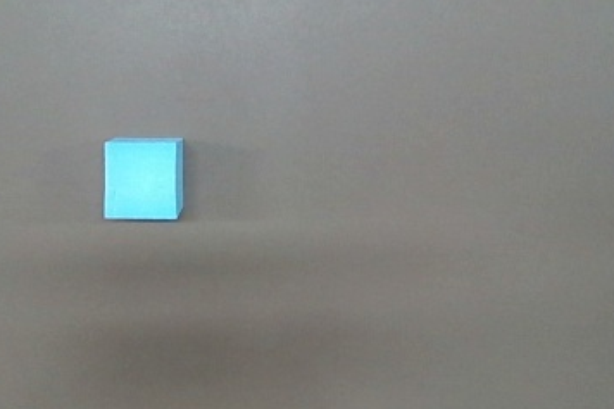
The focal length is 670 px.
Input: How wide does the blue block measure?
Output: 6.1 cm
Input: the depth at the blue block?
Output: 53.4 cm
